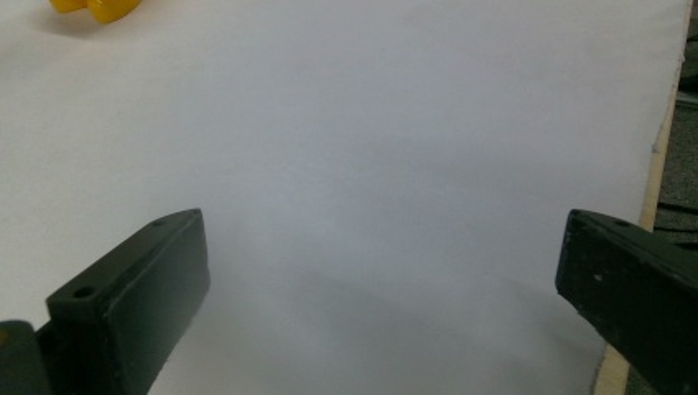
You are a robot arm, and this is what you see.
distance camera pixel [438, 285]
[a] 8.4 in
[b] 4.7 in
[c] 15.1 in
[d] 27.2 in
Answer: b
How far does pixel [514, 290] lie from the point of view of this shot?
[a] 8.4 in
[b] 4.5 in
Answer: b
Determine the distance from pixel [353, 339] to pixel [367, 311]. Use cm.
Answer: 1.0 cm
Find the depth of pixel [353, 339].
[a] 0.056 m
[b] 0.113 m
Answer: b
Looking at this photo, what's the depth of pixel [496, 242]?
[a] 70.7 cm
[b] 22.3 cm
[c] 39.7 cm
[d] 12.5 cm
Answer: d
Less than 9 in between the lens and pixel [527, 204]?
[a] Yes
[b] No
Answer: a
